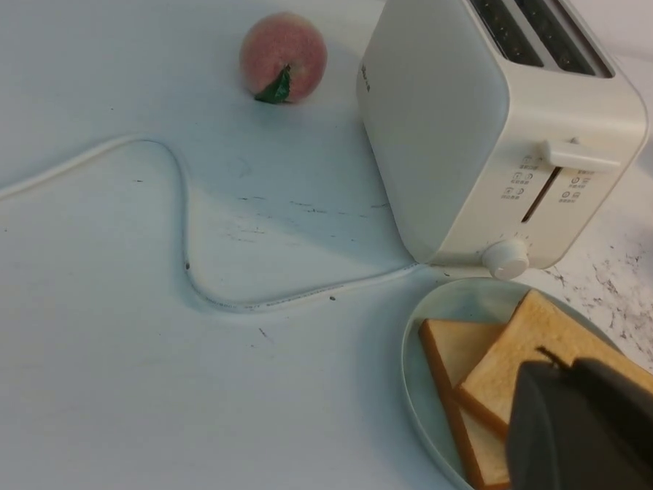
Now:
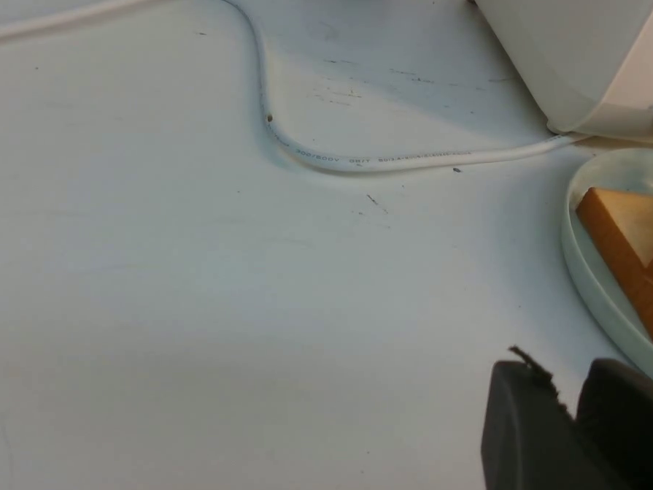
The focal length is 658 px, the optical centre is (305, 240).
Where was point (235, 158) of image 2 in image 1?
[158, 304]
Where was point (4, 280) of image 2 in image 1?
out of view
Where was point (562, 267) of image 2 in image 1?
[401, 381]
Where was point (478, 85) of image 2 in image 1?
[361, 212]
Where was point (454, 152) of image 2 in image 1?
[332, 280]
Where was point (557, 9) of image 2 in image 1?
[416, 164]
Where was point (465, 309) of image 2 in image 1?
[321, 424]
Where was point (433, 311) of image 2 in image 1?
[296, 428]
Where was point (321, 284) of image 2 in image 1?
[215, 412]
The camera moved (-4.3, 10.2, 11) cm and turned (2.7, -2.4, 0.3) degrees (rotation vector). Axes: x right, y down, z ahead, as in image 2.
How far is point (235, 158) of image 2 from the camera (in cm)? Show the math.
Match in image 1: (158, 304)
Lens distortion: small
With the camera's turn undone = (158, 304) rotated by (-2.7, 2.4, -0.3) degrees = (186, 335)
Disparity in y = 335 - 158 = 177 px
Pixels from centre = 335 - 240 = 95 px
Depth = (focal length · move down - pixels from centre · move ahead) / disparity = (658 · 10.2 - 95 · 11) / 177 = (6711.6 - 1045) / 177 = 5666.6 / 177 = 32.0 cm
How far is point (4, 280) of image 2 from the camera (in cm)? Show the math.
Match in image 1: out of view, so can't triangulate
Depth by eye ≈ 24.0 cm
